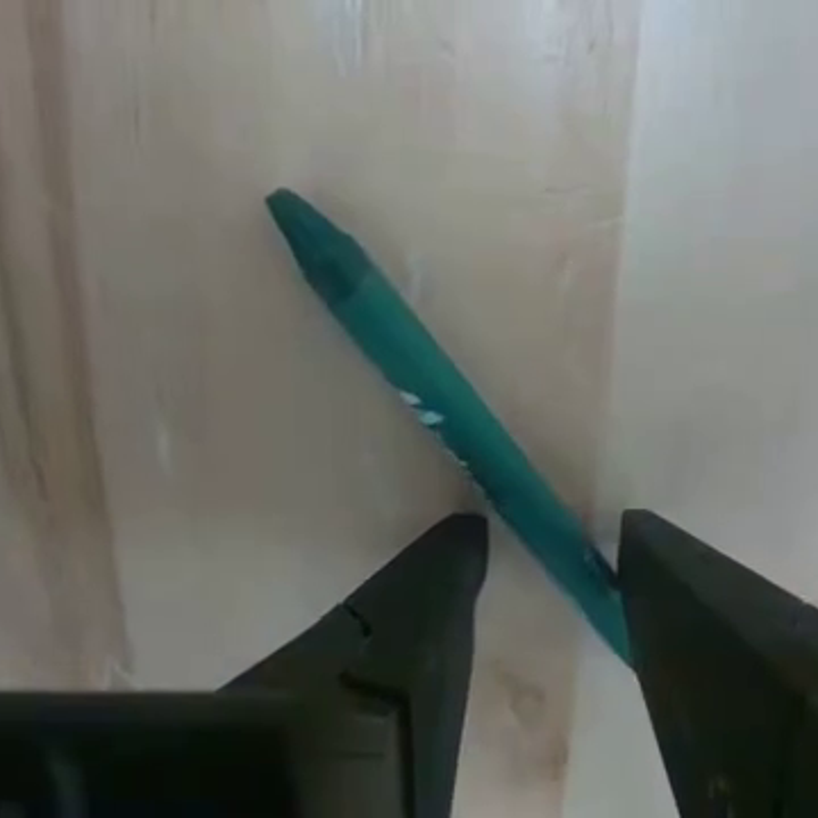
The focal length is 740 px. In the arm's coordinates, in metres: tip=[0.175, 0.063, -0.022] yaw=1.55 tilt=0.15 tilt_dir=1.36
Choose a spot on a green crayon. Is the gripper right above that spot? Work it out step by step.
Green crayon: pixel (439, 421)
Going straight down, the gripper lands at: (546, 540)
Gap right in the image ≈ -0.016 m
Gap up in the image ≈ 0.022 m
Image right, in the arm's axes = (cos(yaw), sin(yaw)) = (cos(1.55), sin(1.55)) = (0.021, 1.000)
Image up, in the arm's axes = (-sin(yaw), cos(yaw)) = (-1.000, 0.021)
Move = gap right × image right + gap up × image up = -0.016 × (0.021, 1.000) + 0.022 × (-1.000, 0.021) = (-0.022, -0.016) m
Target = tip + move = (0.175, 0.063) + (-0.022, -0.016) = (0.153, 0.047) m
Distance to move = √((-0.022)² + (-0.016)²) = 0.027 m
Lined up (within 0.02 m)? 0.027 ≥ 0.02, so no
